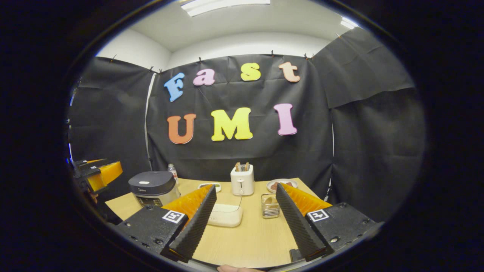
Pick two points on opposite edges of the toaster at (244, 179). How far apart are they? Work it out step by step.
Physical span ≈ 13.3 cm
Opposite edges: (230, 179), (254, 179)
Span in the image = 254 − 230 = 24 px
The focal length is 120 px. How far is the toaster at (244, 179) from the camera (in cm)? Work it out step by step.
Depth = focal length × physical span ÷ span in the image = 120 × 13.3 ÷ 24 = 66.5 cm
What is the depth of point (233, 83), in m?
1.045
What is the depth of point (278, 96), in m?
1.005
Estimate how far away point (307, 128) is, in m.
0.939
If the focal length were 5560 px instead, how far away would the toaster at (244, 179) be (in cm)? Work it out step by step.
Depth = focal length × physical span ÷ span in the image = 5560 × 13.3 ÷ 24 = 3081.2 cm
